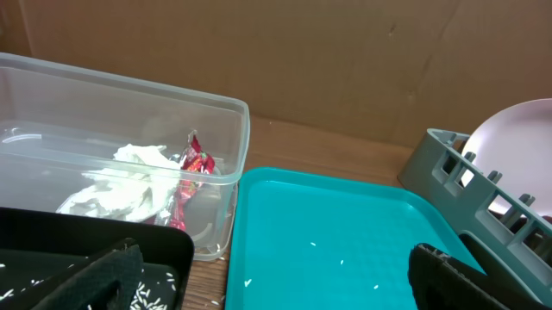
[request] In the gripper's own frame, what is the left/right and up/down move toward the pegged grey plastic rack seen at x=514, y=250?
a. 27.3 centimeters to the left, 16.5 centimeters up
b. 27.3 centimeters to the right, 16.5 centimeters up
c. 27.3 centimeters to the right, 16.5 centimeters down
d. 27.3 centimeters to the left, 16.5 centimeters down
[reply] c
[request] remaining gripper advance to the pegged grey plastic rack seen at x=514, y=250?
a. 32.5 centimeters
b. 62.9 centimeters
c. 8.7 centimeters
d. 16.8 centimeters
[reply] d
